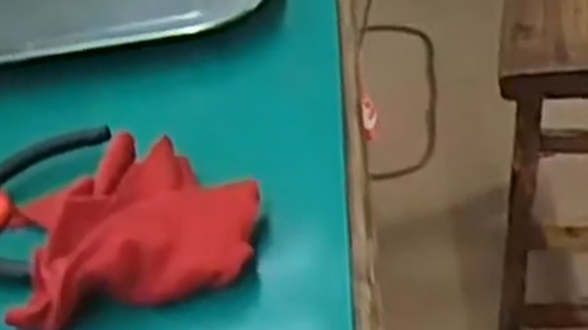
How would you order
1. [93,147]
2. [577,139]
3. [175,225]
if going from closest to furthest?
[175,225] < [93,147] < [577,139]

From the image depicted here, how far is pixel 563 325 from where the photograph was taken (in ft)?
3.667

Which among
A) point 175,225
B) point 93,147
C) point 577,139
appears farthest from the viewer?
point 577,139

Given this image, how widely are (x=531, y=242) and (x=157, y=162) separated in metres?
0.700

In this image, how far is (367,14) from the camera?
172.4 cm

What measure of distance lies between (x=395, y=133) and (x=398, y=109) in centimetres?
5.2

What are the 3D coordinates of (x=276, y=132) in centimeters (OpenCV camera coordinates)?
(-0.7, -1.4, 46.0)

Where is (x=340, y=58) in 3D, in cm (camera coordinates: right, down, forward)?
(2.1, -4.9, 48.6)

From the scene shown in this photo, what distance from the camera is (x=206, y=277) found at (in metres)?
0.393

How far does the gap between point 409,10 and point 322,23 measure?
4.247ft

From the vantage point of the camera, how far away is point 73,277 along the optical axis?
0.386 m

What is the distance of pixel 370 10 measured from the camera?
5.650 feet

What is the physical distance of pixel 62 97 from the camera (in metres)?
0.517

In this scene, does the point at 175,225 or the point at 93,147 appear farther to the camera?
the point at 93,147

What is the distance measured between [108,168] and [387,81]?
1.221m

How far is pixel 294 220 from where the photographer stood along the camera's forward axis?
42.2 centimetres

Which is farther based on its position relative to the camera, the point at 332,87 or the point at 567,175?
the point at 567,175

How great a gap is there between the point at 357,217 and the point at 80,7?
0.237m

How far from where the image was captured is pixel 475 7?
6.136ft

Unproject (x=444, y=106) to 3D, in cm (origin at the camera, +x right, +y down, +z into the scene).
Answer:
(22.1, -8.5, 154.5)

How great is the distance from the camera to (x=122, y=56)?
515 mm

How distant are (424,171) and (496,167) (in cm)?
11.7

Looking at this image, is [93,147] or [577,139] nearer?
[93,147]
